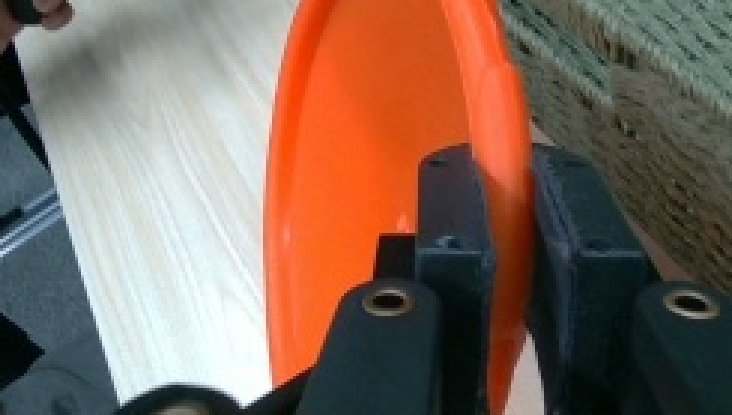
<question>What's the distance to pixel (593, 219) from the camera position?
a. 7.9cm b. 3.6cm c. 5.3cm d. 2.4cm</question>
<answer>a. 7.9cm</answer>
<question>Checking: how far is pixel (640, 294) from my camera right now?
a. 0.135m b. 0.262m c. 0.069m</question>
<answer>c. 0.069m</answer>
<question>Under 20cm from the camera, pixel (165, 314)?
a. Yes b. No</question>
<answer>b. No</answer>
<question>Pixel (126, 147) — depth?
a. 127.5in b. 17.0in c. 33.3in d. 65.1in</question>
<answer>b. 17.0in</answer>
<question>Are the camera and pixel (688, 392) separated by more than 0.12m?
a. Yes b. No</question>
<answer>b. No</answer>
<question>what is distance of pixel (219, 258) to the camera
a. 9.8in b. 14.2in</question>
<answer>b. 14.2in</answer>
